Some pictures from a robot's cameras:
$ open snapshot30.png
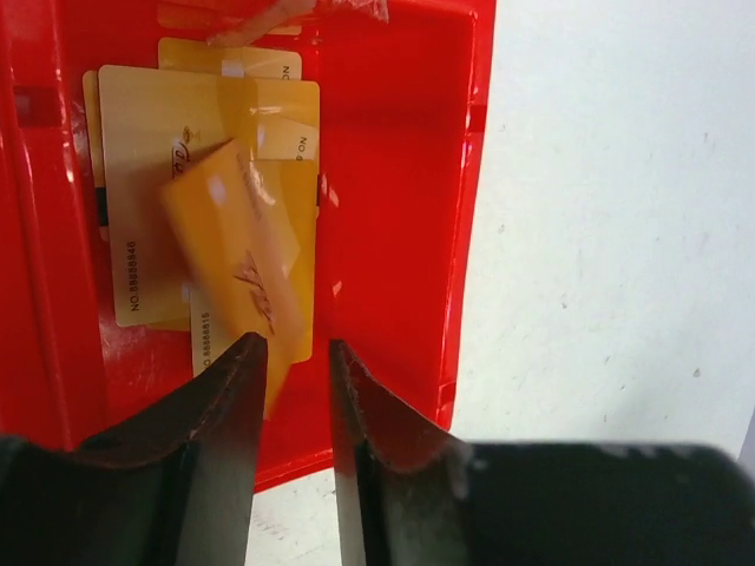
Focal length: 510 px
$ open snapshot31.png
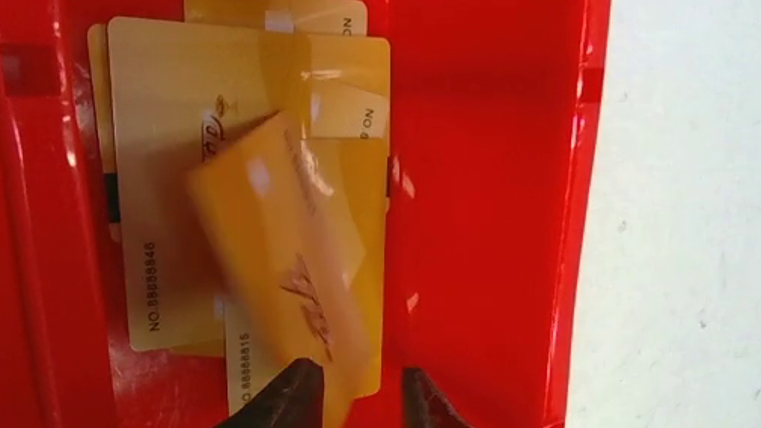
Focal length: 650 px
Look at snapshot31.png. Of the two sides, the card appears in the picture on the left.
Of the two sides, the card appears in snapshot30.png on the left.
